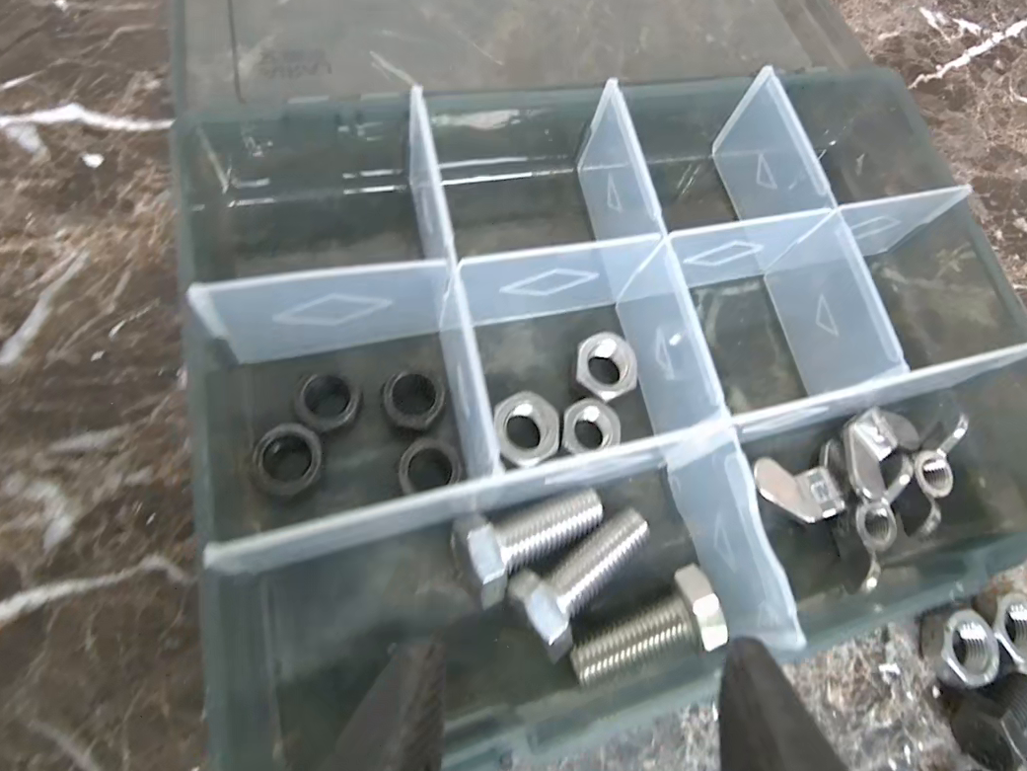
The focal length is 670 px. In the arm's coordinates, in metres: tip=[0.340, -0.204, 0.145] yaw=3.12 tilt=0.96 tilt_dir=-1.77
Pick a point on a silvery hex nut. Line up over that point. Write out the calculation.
Silvery hex nut: at (604, 354)
Going straight down, the gripper lands at: (470, 673)
Error right in the image ≈ 0.045 m
Error up in the image ≈ 0.103 m
Image right, in the arm's axes = (cos(yaw), sin(yaw)) = (cos(3.12), sin(3.12)) = (-1.000, 0.022)
Image up, in the arm's axes = (-sin(yaw), cos(yaw)) = (-0.022, -1.000)
Move = error right * image right + error up * image up = 0.045 * (-1.000, 0.022) + 0.103 * (-0.022, -1.000) = (-0.047, -0.102) m
New position = tip + move = (0.340, -0.204) + (-0.047, -0.102) = (0.293, -0.306) m
Distance to move = sqrt((-0.047)^2 + (-0.102)^2) = 0.112 m
Lined up already (within 0.02 m)? 0.112 >= 0.02, so no
